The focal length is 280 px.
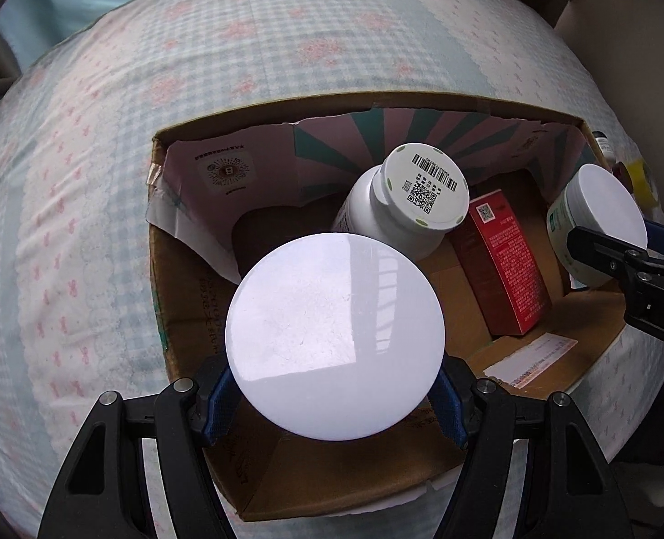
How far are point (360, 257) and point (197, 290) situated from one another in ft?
0.254

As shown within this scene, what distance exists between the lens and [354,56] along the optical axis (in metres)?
0.230

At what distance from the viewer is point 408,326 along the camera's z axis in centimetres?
8.1

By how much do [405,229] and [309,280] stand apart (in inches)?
1.59

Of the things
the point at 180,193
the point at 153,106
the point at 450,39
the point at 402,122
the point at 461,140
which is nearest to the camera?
the point at 180,193

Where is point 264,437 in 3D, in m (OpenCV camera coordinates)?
(-0.037, 0.091, 0.129)

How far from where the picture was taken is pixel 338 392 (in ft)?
0.236

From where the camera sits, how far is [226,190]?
6.02 inches

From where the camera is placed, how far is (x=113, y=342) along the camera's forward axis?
0.170 metres

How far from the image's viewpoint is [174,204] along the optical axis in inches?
4.19

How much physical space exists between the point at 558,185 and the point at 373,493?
0.286m

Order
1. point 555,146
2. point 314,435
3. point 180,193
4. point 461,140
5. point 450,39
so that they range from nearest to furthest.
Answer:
point 314,435
point 180,193
point 461,140
point 555,146
point 450,39

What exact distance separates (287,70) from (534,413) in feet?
1.009

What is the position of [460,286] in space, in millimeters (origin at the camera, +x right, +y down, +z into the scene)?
(100, 13, 202)

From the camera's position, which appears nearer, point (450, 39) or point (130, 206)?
point (130, 206)

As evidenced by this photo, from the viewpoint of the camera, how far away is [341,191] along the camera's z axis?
19.6 centimetres

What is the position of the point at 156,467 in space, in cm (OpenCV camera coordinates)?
(-14.7, 16.8, 15.5)

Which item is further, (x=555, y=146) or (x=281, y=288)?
(x=555, y=146)

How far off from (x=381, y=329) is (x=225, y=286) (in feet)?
0.344

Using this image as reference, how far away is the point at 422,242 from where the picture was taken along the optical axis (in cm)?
10.6

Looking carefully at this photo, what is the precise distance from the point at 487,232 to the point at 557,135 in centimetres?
12.5

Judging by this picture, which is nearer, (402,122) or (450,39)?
(402,122)

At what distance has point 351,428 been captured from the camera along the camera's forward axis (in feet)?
0.222
